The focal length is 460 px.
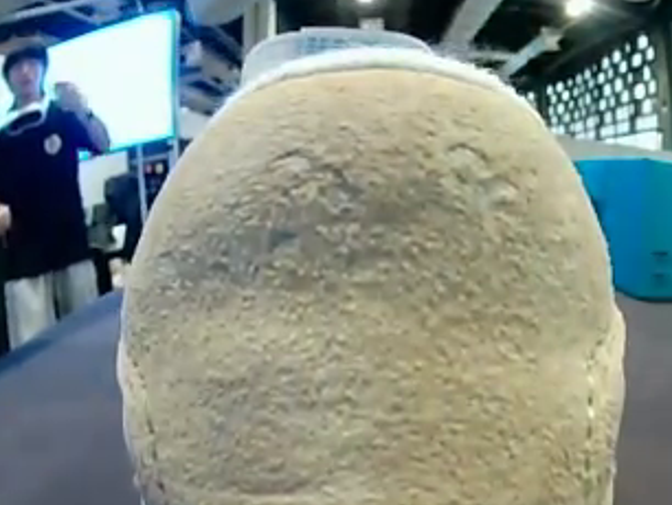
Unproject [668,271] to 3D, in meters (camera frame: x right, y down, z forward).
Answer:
(0.318, 0.000, 0.365)

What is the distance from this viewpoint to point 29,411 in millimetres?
246

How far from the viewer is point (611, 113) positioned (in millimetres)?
5990

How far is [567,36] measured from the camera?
6.297 m

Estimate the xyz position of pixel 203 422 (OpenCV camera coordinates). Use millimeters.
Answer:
(-17, 20, 52)

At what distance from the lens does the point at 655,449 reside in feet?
0.483

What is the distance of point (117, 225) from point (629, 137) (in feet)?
21.719

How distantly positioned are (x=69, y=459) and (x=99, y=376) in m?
0.117

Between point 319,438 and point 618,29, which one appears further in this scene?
point 618,29

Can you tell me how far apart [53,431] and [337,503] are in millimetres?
246

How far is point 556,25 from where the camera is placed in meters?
6.160

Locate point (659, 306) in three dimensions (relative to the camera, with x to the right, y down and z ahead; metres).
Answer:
(0.298, 0.035, 0.352)

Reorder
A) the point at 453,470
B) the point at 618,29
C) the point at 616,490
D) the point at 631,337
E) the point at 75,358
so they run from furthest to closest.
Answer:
the point at 618,29 > the point at 75,358 > the point at 631,337 > the point at 616,490 > the point at 453,470

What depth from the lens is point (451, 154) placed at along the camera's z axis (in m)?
0.053

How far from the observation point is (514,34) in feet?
21.676

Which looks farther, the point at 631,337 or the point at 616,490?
the point at 631,337

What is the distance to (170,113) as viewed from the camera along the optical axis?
1.981 m

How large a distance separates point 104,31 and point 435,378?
2477 mm

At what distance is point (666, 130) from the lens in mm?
5224

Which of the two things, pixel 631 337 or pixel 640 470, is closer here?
pixel 640 470

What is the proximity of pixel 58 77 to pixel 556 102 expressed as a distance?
719.4 cm

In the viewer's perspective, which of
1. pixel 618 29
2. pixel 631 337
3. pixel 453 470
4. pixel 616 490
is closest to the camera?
pixel 453 470

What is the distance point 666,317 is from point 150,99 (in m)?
2.155
